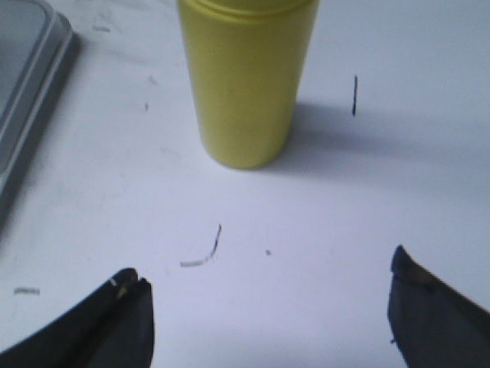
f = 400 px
Right now, the cup near column 245, row 41 is 0.10 meters from the gripper tips.
